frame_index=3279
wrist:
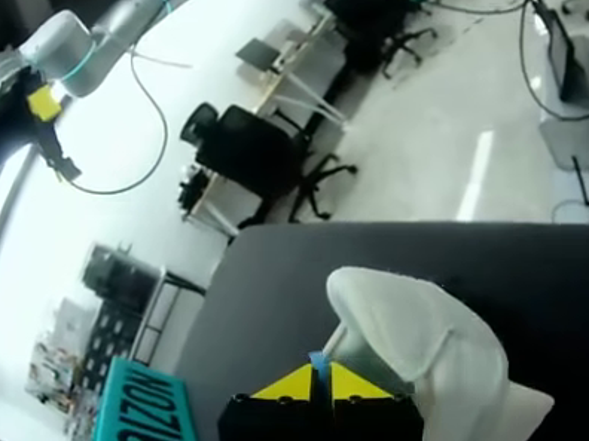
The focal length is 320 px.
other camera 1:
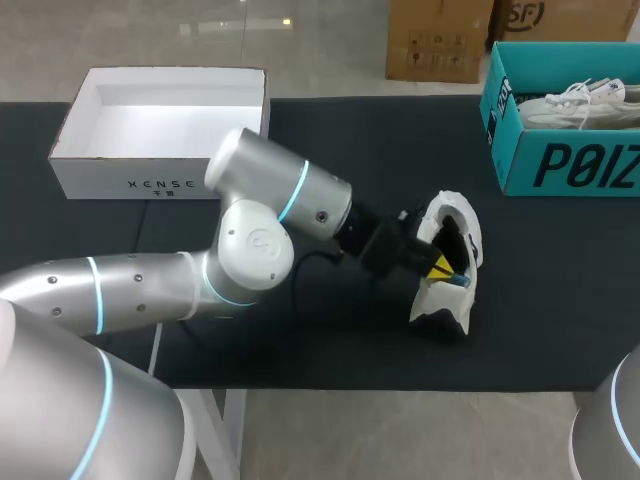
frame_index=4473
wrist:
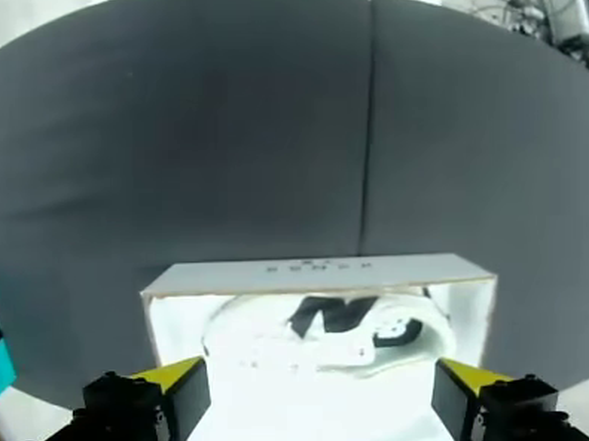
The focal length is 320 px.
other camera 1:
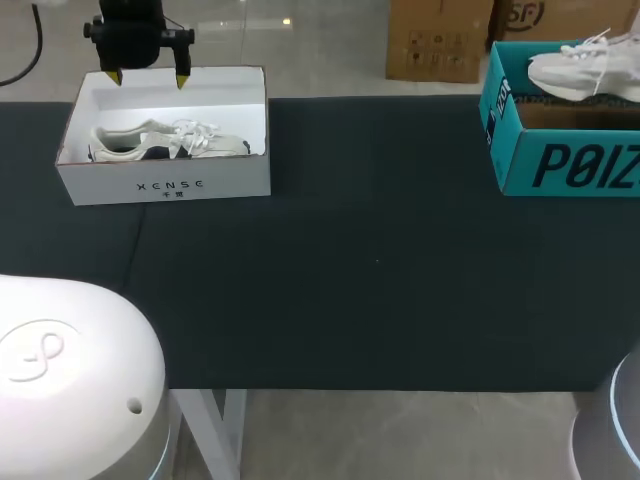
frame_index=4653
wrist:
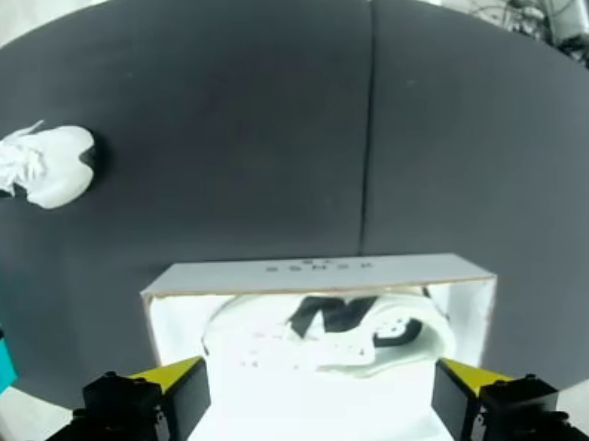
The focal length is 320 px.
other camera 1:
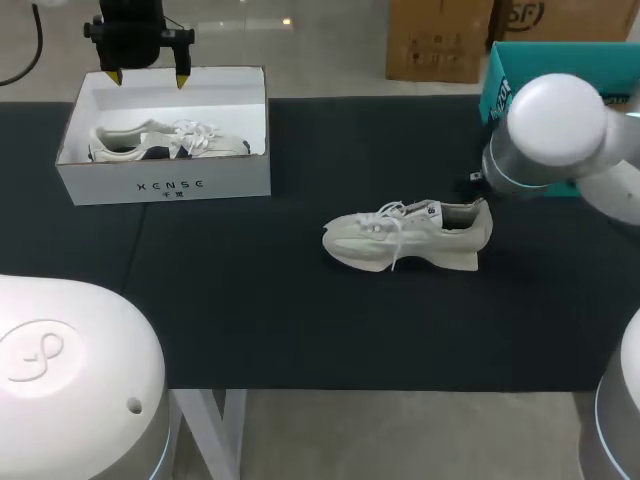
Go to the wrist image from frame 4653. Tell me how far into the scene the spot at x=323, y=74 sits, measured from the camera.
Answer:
roughly 1.2 ft
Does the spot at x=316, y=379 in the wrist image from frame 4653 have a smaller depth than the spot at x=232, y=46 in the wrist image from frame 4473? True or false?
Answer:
true
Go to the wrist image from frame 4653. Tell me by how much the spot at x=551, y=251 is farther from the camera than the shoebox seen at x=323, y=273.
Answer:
roughly 0.2 ft
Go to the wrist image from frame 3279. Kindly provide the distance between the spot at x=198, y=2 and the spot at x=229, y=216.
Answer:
roughly 8.1 ft
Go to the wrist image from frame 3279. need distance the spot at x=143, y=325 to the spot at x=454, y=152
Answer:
roughly 8.0 ft
